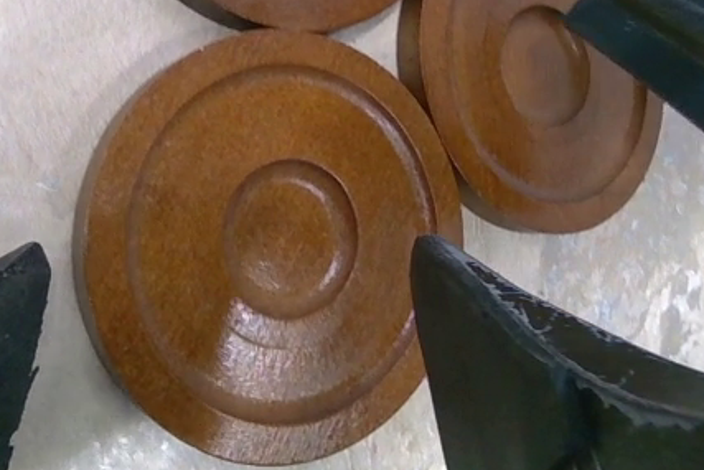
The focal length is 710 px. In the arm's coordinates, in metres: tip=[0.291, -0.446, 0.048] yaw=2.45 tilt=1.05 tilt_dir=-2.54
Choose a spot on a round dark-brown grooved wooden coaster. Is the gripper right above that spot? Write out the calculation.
Round dark-brown grooved wooden coaster: at (267, 187)
Going straight down, the gripper lands at: (191, 250)
Error right in the picture: about 0.021 m
Error up in the picture: about 0.016 m
Picture right, in the arm's axes = (cos(yaw), sin(yaw)) = (cos(2.45), sin(2.45)) = (-0.770, 0.638)
Picture up, in the arm's axes = (-sin(yaw), cos(yaw)) = (-0.638, -0.770)
Move = error right * picture right + error up * picture up = 0.021 * (-0.770, 0.638) + 0.016 * (-0.638, -0.770) = (-0.026, 0.001) m
Target = tip + move = (0.291, -0.446) + (-0.026, 0.001) = (0.265, -0.445) m
Length of the move = sqrt((-0.026)^2 + 0.001^2) = 0.026 m
Lined up (within 0.02 m)? 0.026 >= 0.02, so no
